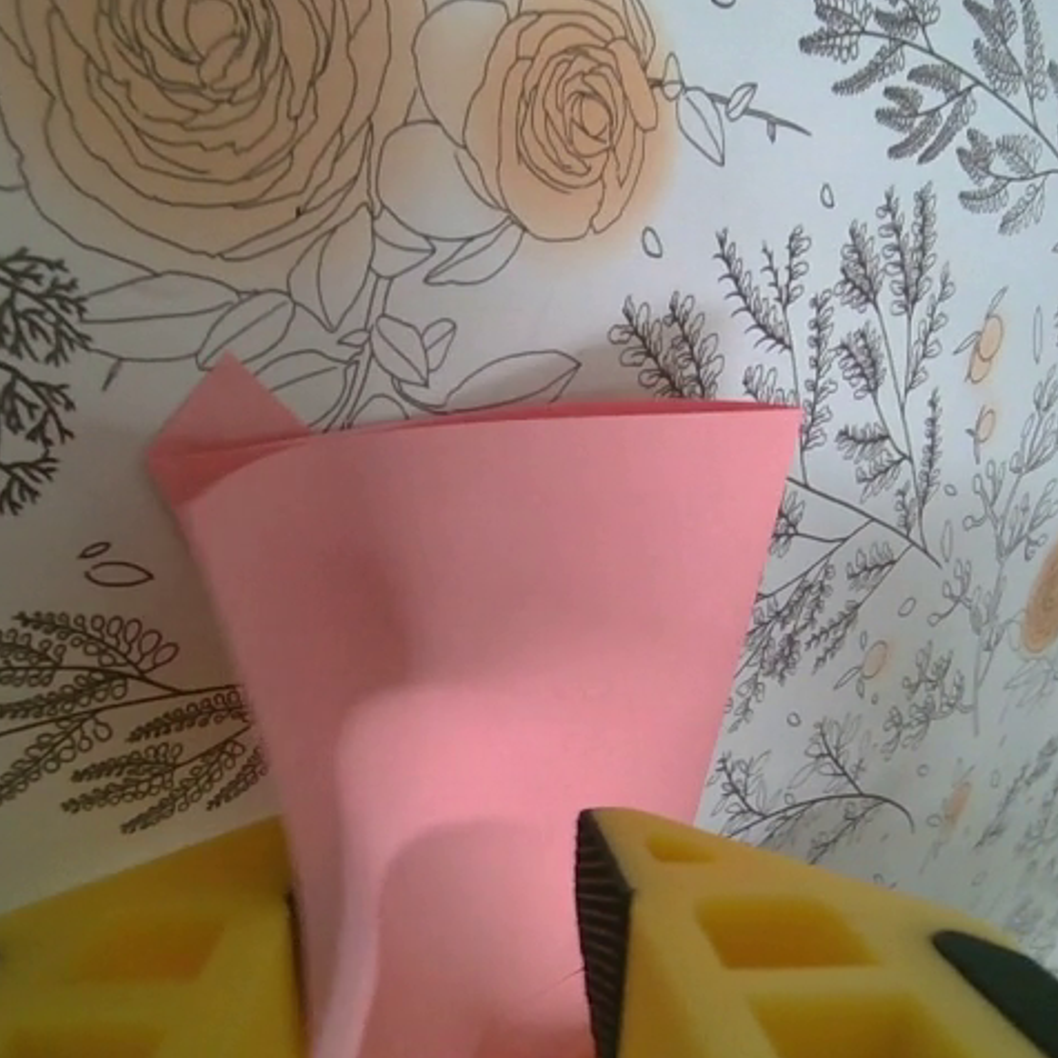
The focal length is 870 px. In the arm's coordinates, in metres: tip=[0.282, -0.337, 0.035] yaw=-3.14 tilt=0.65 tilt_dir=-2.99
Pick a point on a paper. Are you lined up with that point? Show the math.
Paper: at (485, 614)
Where the gripper would land, going straight down: (414, 802)
Gap right in the picture ~ 0.011 m
Gap up in the picture ~ 0.020 m
Picture right, in the arm's axes = (cos(yaw), sin(yaw)) = (cos(-3.14), sin(-3.14)) = (-1.000, -0.002)
Picture up, in the arm's axes = (-sin(yaw), cos(yaw)) = (0.002, -1.000)
Move = gap right * picture right + gap up * picture up = 0.011 * (-1.000, -0.002) + 0.020 * (0.002, -1.000) = (-0.011, -0.020) m
New position = tip + move = (0.282, -0.337) + (-0.011, -0.020) = (0.271, -0.357) m
Distance to move = sqrt((-0.011)**2 + (-0.020)**2) = 0.023 m
Lined up (within 0.02 m)? 0.023 >= 0.02, so no
